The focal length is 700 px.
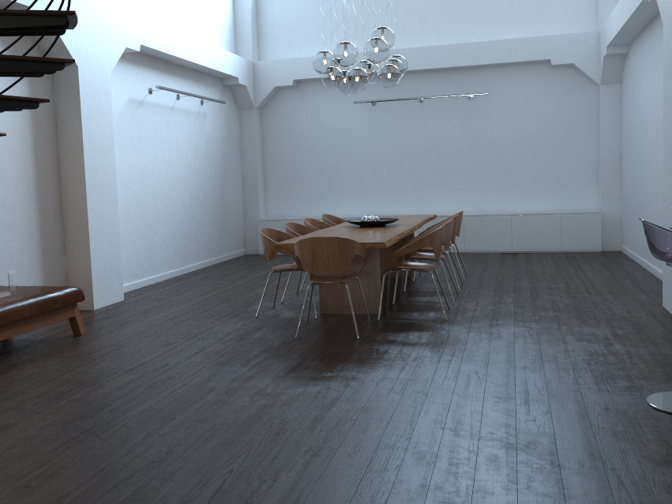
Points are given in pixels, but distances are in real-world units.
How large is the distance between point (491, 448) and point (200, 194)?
26.2 ft

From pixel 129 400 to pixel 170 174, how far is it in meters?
5.91

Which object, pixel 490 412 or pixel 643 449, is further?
pixel 490 412

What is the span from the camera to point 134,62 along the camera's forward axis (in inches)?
345

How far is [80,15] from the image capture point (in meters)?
7.14

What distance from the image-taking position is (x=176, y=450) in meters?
3.43

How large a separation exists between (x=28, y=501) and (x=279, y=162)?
9.87 m

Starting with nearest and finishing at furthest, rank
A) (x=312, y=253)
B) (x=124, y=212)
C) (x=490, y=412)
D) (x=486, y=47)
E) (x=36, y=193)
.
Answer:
(x=490, y=412), (x=312, y=253), (x=36, y=193), (x=124, y=212), (x=486, y=47)

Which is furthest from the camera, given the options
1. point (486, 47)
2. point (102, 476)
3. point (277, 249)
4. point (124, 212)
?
point (486, 47)

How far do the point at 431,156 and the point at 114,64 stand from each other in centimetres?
576

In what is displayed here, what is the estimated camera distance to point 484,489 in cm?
292

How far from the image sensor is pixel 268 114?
12.4 meters

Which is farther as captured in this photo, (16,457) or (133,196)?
(133,196)

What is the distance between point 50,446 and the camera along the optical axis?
352 cm

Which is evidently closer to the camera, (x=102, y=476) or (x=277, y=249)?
(x=102, y=476)

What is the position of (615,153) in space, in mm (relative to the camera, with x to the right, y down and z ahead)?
(4264, -1504, 10812)

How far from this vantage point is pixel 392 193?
39.4 ft

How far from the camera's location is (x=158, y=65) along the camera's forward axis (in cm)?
935

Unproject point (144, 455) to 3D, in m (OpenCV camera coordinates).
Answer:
(-0.93, 0.98, 3.38)

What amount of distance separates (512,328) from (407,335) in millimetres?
891

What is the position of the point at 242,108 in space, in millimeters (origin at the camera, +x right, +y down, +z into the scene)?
(-1643, -2504, 12136)

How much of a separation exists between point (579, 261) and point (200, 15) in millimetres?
6694

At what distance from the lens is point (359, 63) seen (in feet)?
24.0
